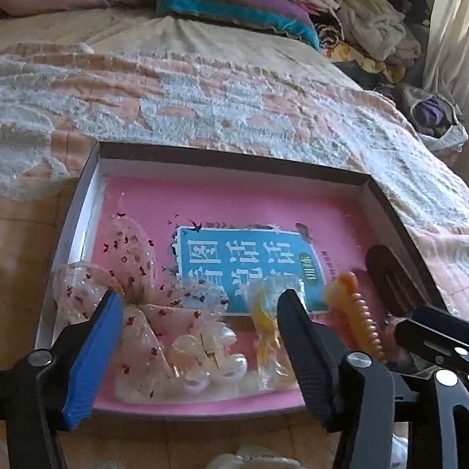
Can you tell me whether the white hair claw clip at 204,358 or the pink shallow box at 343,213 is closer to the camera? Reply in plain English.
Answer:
Looks like the white hair claw clip.
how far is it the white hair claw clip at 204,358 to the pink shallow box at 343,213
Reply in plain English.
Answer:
About 23.6 centimeters.
